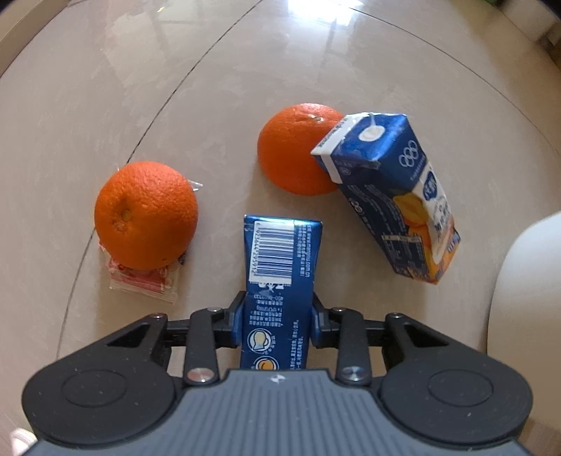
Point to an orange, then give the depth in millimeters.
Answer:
(294,151), 184 millimeters

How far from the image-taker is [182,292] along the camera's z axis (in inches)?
7.64

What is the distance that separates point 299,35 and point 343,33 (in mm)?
57

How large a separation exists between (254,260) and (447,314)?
0.19 meters

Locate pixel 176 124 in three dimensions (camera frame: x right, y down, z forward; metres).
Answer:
(-0.097, -0.105, 0.224)

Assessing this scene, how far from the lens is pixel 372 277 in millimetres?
201

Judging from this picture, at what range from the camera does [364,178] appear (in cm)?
15.1

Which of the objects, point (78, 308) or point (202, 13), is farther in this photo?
point (202, 13)

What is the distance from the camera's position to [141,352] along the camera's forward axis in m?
0.07

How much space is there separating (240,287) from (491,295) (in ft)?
0.83

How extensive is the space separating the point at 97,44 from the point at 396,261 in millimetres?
492

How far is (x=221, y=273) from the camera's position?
0.20 metres

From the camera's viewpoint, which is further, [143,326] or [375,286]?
[375,286]

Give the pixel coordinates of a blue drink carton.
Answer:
(280, 266)

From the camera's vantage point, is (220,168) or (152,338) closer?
(152,338)

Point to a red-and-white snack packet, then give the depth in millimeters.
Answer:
(143, 284), 192 millimeters

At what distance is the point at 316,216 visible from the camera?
0.21 metres

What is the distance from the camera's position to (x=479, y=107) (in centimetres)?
24.2

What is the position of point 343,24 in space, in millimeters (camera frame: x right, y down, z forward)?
(88, -275, 255)

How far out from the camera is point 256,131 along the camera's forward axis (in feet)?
0.74
